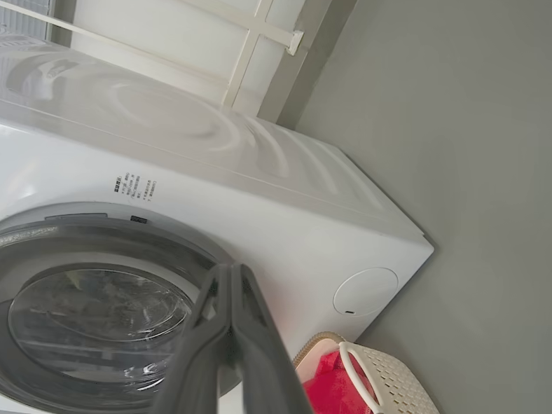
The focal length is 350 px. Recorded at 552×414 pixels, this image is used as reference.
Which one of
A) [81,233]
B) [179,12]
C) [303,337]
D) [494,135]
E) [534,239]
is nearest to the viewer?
[81,233]

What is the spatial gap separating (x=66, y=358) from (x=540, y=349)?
654 mm

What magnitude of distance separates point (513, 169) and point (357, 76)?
47.5cm

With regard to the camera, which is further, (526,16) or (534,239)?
(526,16)

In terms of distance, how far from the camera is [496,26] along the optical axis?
0.545 m

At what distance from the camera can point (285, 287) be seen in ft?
1.641

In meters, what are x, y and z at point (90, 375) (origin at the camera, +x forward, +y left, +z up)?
(0.556, 0.328, -0.302)

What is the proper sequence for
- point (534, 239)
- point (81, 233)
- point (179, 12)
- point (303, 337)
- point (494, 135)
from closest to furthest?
1. point (81, 233)
2. point (534, 239)
3. point (494, 135)
4. point (303, 337)
5. point (179, 12)

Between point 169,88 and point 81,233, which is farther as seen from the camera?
point 169,88

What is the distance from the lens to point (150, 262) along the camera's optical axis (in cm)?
38.8

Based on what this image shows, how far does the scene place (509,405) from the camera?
0.393 m

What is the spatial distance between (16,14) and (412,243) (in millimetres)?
1107

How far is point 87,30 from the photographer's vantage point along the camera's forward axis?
89.6 cm

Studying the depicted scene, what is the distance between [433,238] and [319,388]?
0.278 m

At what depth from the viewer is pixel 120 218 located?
14.99 inches

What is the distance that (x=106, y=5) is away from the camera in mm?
884

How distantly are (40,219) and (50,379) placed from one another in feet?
1.167

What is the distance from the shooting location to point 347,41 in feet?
3.082

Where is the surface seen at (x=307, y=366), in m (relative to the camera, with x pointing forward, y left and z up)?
(0.560, -0.050, -0.257)

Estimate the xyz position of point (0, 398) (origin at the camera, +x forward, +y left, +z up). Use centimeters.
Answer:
(51.1, 47.8, -33.7)

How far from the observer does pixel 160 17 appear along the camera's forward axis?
3.046 feet

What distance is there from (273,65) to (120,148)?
0.839 metres

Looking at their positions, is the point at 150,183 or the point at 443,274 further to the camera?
the point at 443,274
